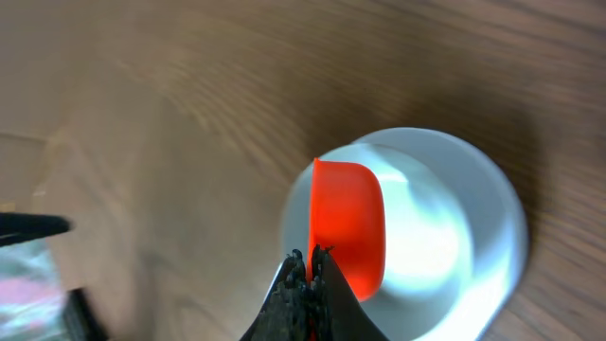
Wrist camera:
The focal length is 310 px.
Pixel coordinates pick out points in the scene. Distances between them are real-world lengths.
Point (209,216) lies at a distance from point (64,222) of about 215 mm.
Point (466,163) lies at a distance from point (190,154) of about 345 mm.
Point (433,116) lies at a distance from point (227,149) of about 241 mm.
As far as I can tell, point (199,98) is 432 mm from the camera.
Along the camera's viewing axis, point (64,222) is 175 mm out.
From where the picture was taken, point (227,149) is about 385 mm away.
